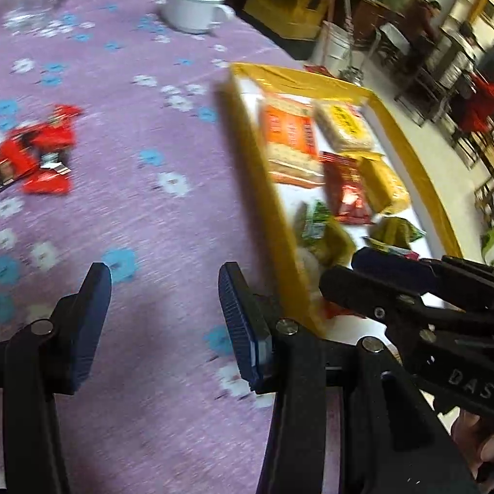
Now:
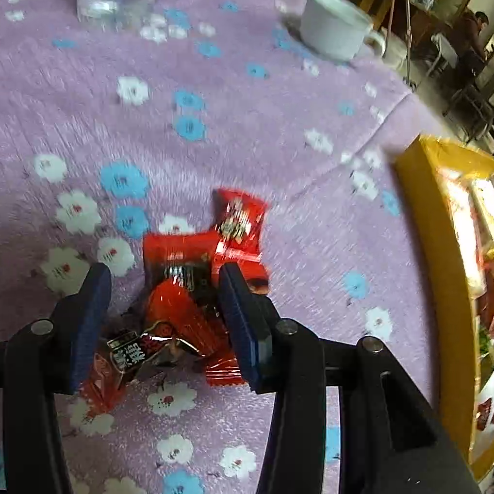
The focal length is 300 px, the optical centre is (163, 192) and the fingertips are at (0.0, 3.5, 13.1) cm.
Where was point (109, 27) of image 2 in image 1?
[21, 31]
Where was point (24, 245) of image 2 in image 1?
out of view
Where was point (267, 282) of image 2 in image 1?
[71, 150]
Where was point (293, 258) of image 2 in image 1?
[97, 140]
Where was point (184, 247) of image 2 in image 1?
[25, 132]
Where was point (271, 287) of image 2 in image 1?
[73, 153]
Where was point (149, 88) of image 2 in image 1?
[34, 63]
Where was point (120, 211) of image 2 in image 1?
[1, 120]
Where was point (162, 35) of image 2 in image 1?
[53, 32]
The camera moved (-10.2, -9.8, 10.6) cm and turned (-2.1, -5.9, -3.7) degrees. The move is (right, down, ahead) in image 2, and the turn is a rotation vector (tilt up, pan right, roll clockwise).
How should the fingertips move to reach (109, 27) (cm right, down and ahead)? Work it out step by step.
Match in image 1: (21, 31)
Lens distortion: too large to triangulate
Depth ~ 25.7 cm
Right of the camera ~ -5.3 cm
Down from the camera ~ -16.0 cm
Offset = (right, down, depth) - fingertips = (-5.3, -16.0, 25.7) - (0.0, 3.5, 13.1) = (-5.3, -19.5, 12.6) cm
Between the fingers? no
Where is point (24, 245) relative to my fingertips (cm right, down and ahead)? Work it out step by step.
Match in image 1: out of view, so can't triangulate
Depth ~ 14.0 cm
Right of the camera ~ -7.1 cm
Down from the camera ~ 2.7 cm
Offset = (right, down, depth) - fingertips = (-7.1, 2.7, 14.0) - (0.0, 3.5, 13.1) = (-7.1, -0.8, 0.9) cm
Between the fingers? no
